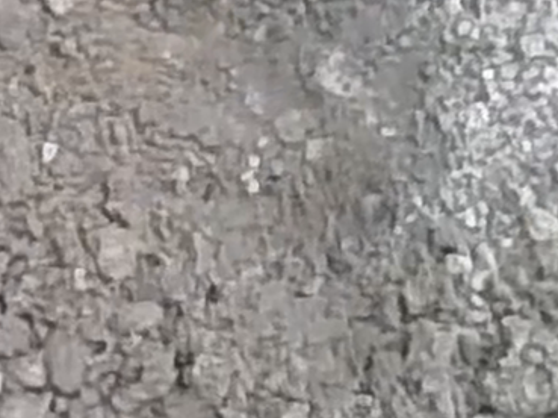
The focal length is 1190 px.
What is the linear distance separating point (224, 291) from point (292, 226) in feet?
0.240

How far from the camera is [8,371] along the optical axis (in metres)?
0.849

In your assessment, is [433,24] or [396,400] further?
[433,24]

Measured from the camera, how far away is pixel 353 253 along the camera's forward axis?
828 millimetres

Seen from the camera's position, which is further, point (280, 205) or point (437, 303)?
point (280, 205)

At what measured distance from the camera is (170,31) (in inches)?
37.29

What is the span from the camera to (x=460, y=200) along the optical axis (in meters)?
0.814

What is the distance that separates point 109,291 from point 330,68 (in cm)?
23.1

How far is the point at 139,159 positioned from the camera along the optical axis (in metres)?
0.888

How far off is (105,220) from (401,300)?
0.222m

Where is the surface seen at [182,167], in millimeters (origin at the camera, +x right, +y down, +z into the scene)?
(-72, -31, 890)

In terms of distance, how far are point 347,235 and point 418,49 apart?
14.6cm

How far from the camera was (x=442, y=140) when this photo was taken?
0.834 meters

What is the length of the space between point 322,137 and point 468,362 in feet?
0.676

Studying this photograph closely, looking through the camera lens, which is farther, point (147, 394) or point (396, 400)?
point (147, 394)

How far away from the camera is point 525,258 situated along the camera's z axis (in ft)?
2.636

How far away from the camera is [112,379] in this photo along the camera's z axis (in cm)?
83.3

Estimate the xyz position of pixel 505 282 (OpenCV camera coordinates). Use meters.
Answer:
(0.149, 0.049, 0.795)

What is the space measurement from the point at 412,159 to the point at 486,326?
0.127 m

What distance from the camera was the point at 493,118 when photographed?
842mm

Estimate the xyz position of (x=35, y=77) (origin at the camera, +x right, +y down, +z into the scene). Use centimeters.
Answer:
(-17.9, -9.6, 87.6)
